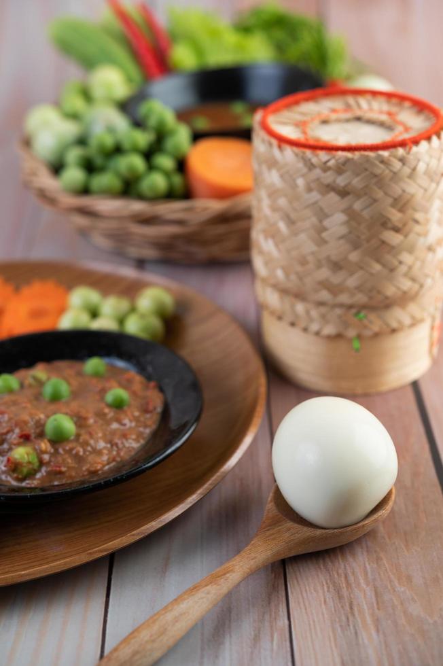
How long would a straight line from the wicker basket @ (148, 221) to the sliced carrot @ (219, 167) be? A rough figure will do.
approx. 3 inches

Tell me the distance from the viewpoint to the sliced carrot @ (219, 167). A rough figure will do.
approx. 39 inches

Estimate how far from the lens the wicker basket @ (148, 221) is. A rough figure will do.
approx. 38 inches

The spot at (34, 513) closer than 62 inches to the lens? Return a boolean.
true

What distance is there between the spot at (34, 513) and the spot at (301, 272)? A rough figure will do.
approx. 9 inches

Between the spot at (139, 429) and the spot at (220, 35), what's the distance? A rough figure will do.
approx. 23 inches

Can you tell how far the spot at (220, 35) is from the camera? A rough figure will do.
approx. 48 inches

